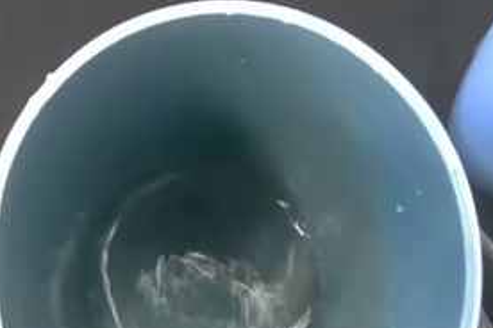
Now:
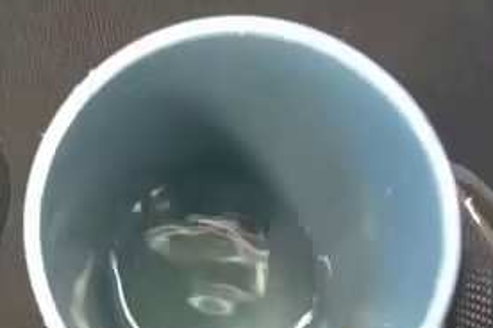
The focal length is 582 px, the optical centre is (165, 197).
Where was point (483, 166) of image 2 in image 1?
hidden
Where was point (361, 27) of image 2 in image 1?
hidden
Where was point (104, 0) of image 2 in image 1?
hidden
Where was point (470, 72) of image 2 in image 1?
hidden
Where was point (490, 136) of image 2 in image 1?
hidden
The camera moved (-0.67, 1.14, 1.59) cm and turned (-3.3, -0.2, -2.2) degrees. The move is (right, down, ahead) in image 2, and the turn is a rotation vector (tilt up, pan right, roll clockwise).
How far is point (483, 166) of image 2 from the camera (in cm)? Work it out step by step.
In image 1: hidden, so can't triangulate
Estimated depth: about 20.4 cm
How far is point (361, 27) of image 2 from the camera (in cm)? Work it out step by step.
In image 1: hidden, so can't triangulate
Estimated depth: about 22.0 cm
